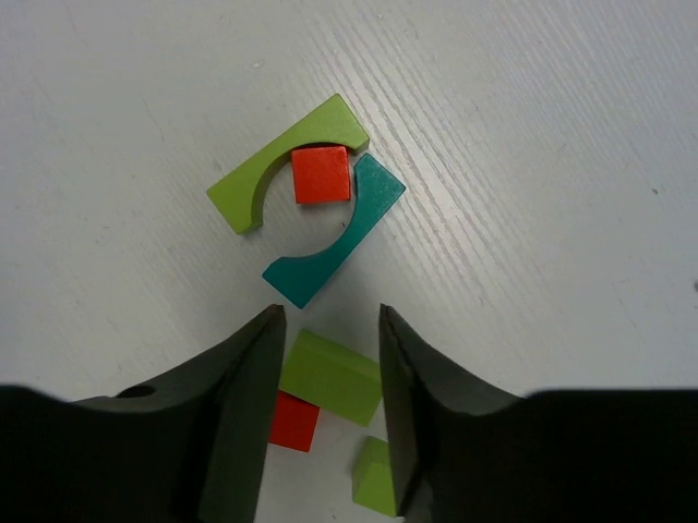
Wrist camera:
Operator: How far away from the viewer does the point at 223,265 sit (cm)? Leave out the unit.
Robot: 22.3
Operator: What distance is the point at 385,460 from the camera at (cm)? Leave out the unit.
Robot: 21.5
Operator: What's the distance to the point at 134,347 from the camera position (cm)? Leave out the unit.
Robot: 23.0
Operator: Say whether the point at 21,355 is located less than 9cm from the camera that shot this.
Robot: No.
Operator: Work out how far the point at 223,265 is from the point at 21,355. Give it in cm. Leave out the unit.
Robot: 12.5
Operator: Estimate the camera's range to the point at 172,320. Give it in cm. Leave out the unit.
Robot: 22.8
